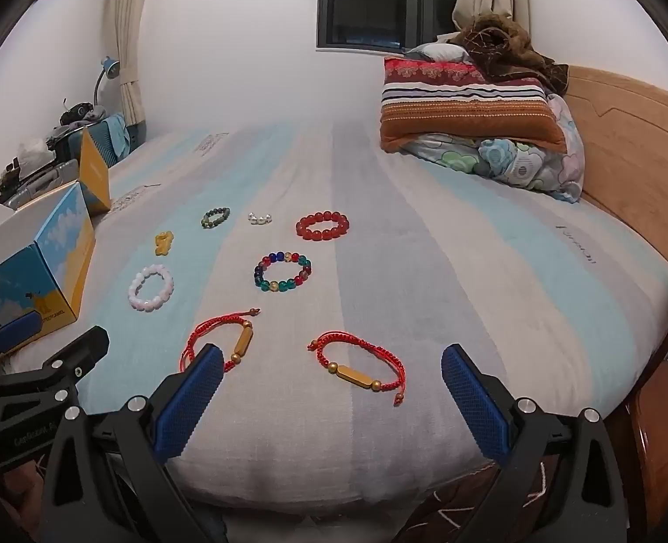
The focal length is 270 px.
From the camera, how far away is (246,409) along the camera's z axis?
0.176 m

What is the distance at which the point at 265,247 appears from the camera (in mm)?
344

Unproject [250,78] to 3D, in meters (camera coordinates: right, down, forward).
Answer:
(-0.413, -0.948, 1.036)

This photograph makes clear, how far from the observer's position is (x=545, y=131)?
558mm

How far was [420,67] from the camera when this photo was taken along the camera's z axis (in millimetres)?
779

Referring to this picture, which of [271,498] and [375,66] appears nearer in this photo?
[271,498]

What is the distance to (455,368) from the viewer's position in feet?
0.317

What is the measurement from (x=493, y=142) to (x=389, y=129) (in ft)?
1.215

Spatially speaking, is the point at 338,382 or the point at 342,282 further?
the point at 342,282

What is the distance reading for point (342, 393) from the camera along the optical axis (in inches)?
7.57

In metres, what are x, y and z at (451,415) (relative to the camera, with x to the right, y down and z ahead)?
(0.091, 0.112, 0.174)

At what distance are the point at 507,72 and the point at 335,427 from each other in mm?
1131

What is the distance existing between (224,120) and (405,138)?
3.008 ft

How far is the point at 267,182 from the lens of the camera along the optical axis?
57.5cm

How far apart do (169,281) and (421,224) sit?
14.69 inches

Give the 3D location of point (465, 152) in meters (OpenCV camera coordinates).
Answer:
(0.445, -0.405, 0.781)

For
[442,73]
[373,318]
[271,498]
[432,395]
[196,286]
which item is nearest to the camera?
[271,498]

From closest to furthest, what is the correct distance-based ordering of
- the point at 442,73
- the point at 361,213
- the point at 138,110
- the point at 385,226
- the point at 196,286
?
1. the point at 196,286
2. the point at 385,226
3. the point at 361,213
4. the point at 442,73
5. the point at 138,110

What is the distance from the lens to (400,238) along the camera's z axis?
380 millimetres

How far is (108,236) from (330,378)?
0.470 meters

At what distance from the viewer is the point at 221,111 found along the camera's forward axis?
111.9 cm

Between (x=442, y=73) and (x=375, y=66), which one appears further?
(x=375, y=66)

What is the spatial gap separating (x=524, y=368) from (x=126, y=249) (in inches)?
21.51
